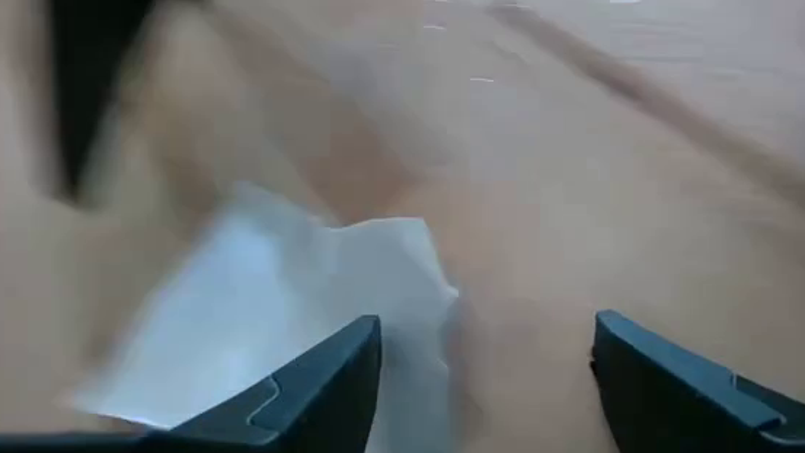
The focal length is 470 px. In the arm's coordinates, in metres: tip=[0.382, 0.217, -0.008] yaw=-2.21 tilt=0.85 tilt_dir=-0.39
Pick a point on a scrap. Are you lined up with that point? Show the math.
Scrap: pixel (288, 344)
Where the gripper would land if it went straight down: (495, 341)
Gap right in the picture ≈ -0.057 m
Gap up in the picture ≈ 0.003 m
Picture right, in the arm's axes = (cos(yaw), sin(yaw)) = (cos(-2.21), sin(-2.21)) = (-0.597, -0.803)
Picture up, in the arm's axes = (-sin(yaw), cos(yaw)) = (0.803, -0.597)
Move = gap right × picture right + gap up × picture up = -0.057 × (-0.597, -0.803) + 0.003 × (0.803, -0.597) = (0.036, 0.044) m
Target = tip + move = (0.382, 0.217) + (0.036, 0.044) = (0.418, 0.261) m
Distance to move = √(0.036² + 0.044²) = 0.057 m
Lined up (within 0.02 m)? 0.057 ≥ 0.02, so no
